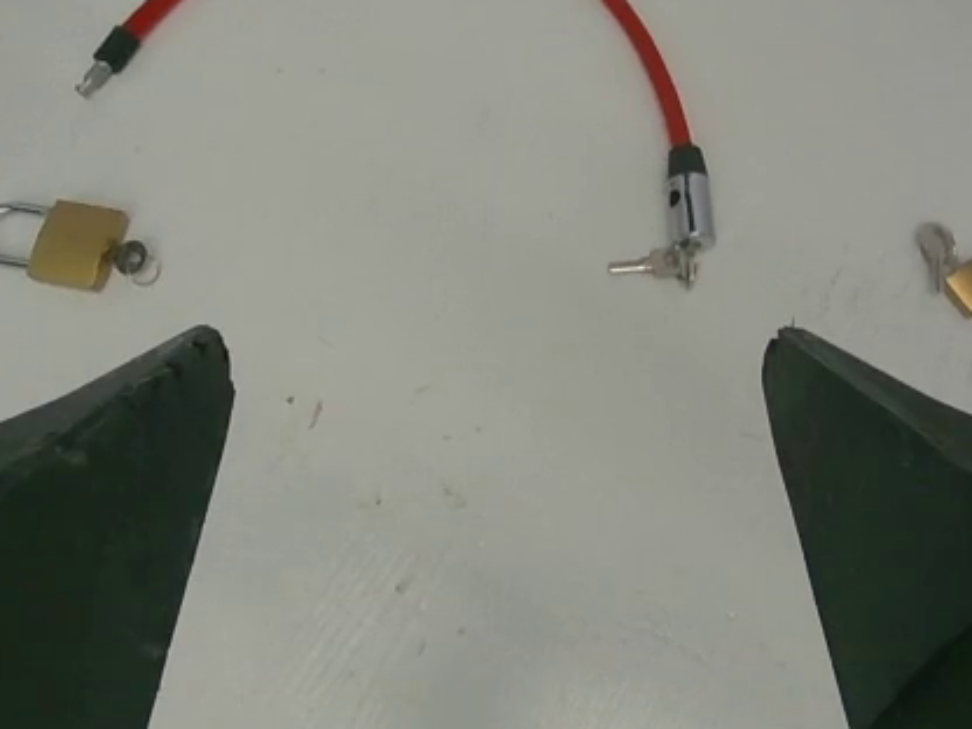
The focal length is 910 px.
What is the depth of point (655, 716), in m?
0.426
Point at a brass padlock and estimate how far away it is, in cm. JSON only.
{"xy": [80, 244], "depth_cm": 50.0}
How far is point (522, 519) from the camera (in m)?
0.462
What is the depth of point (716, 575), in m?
0.452
